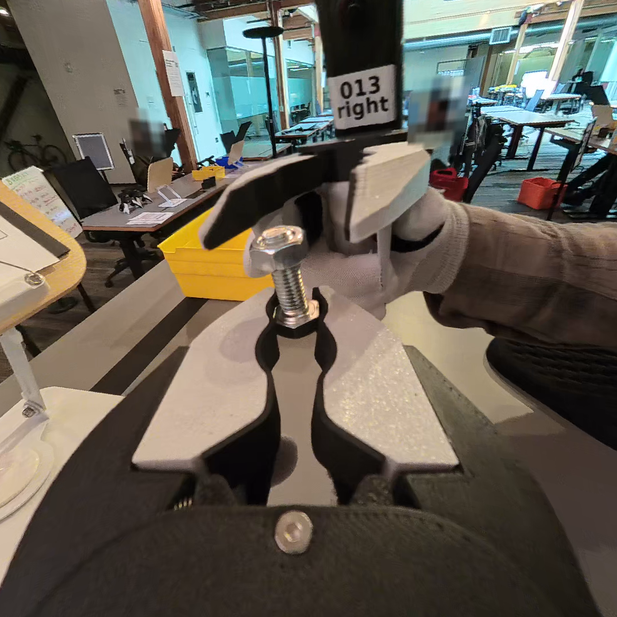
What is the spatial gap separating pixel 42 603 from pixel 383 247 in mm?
130

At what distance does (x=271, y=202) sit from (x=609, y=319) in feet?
0.911

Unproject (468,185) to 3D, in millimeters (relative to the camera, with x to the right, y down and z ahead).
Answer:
(1155, -893, 2344)

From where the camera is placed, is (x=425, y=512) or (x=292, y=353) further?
(x=292, y=353)

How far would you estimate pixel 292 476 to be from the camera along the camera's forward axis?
0.281 metres

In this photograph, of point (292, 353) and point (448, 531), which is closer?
point (448, 531)

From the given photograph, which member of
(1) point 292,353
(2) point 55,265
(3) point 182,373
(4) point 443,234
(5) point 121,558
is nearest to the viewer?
(5) point 121,558

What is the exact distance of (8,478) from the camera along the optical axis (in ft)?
0.916

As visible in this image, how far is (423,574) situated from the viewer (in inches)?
1.74

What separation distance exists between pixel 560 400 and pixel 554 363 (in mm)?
52

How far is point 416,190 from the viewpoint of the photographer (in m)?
0.116

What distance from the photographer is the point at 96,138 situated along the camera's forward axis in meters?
2.939

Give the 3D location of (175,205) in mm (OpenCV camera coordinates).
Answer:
(-1098, -843, 2533)

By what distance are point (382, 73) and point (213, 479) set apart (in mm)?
220

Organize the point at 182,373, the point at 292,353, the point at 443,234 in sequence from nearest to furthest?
the point at 182,373 → the point at 443,234 → the point at 292,353

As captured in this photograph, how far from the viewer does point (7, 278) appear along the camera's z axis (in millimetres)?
250

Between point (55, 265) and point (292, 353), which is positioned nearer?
point (55, 265)

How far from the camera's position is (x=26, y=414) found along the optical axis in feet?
1.065

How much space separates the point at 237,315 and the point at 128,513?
0.210 ft

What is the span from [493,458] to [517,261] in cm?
21.7

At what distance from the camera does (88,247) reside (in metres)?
3.885

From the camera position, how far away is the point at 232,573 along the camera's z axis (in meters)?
0.043

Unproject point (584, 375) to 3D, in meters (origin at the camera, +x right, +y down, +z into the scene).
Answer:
(0.293, 0.072, 0.342)
